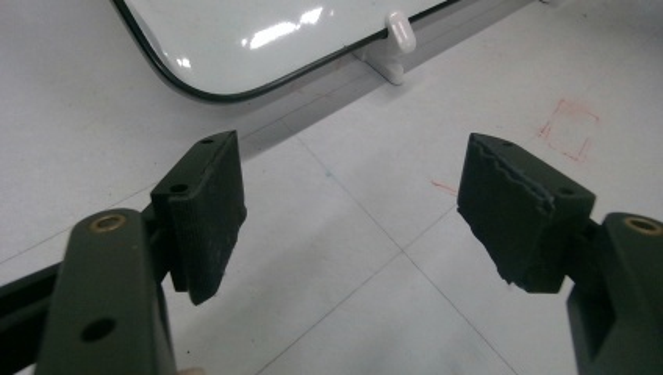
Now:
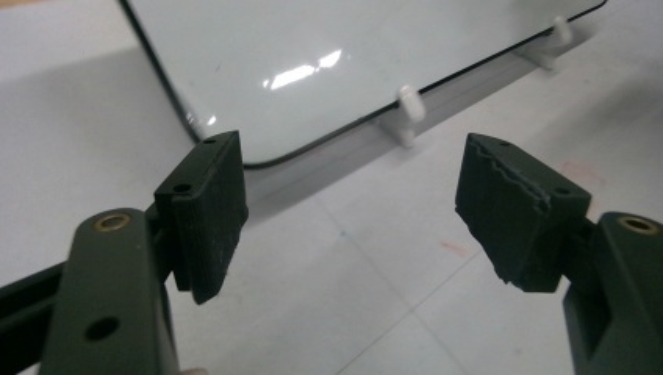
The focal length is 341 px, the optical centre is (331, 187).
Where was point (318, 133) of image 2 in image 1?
[298, 62]
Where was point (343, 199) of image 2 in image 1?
[327, 138]
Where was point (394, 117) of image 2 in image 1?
[382, 49]
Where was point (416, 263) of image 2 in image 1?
[407, 203]
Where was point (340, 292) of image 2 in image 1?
[326, 235]
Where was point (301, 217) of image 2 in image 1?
[282, 158]
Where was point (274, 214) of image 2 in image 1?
[253, 156]
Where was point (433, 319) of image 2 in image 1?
[425, 259]
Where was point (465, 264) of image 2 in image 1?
hidden
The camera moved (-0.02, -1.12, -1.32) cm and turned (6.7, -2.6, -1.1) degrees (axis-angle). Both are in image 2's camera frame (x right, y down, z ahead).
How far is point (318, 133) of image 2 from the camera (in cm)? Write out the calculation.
In image 1: (298, 62)
Lens distortion: small
Without the rotation = (298, 62) rotated by (-6.7, 2.6, 1.1) degrees = (316, 105)
Disparity in y = 105 − 133 = -28 px
Pixels from centre = 105 − 187 = -82 px
Depth = (focal length × move down − pixels from centre × move ahead) ÷ disparity = (341 × (-1.12) − (-82) × (-1.32)) ÷ (-28) = (-381.92 − 108.24) ÷ (-28) = -490.16 ÷ (-28) = 17.5 cm
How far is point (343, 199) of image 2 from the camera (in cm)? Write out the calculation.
In image 1: (327, 138)
Lens distortion: small
Without the rotation = (327, 138) rotated by (-6.7, 2.6, 1.1) degrees = (343, 178)
Disparity in y = 178 − 199 = -21 px
Pixels from centre = 178 − 187 = -9 px
Depth = (focal length × move down − pixels from centre × move ahead) ÷ disparity = (341 × (-1.12) − (-9) × (-1.32)) ÷ (-21) = (-381.92 − 11.88) ÷ (-21) = -393.8 ÷ (-21) = 18.8 cm
